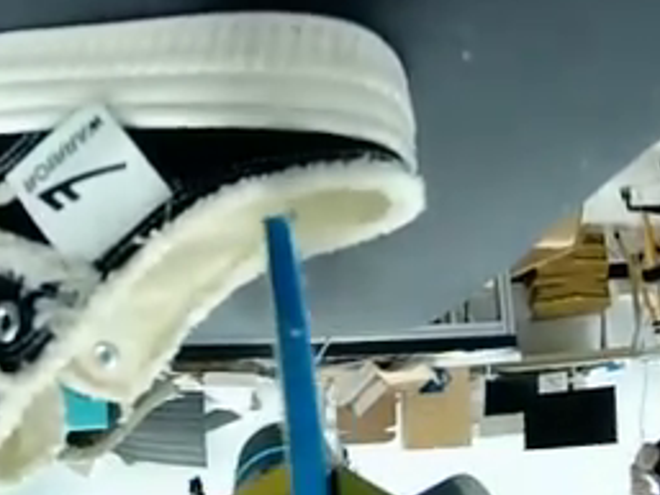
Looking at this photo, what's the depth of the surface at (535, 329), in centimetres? 310.7
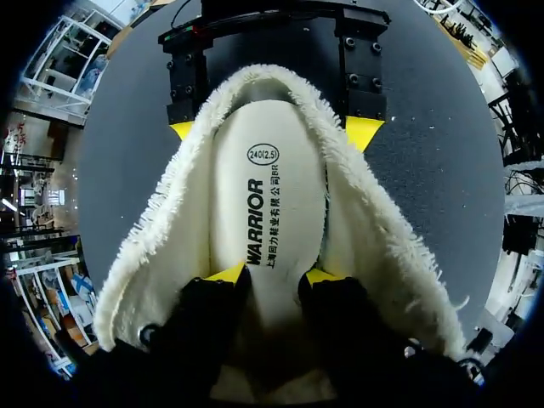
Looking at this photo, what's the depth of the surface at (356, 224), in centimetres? 6.8
